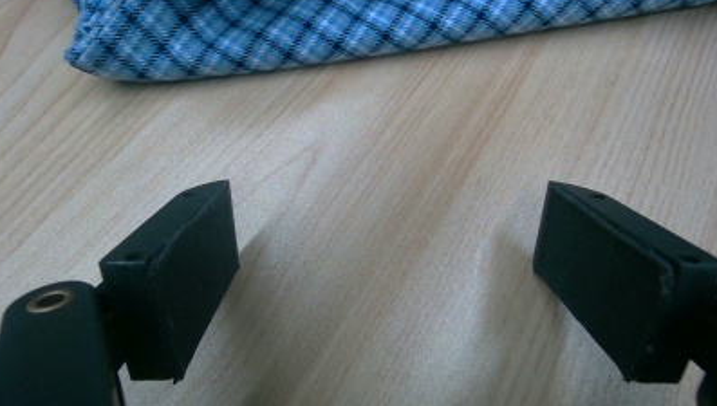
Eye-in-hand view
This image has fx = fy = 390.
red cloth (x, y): Red cloth not visible.
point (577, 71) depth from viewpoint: 156 mm.
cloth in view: Yes.
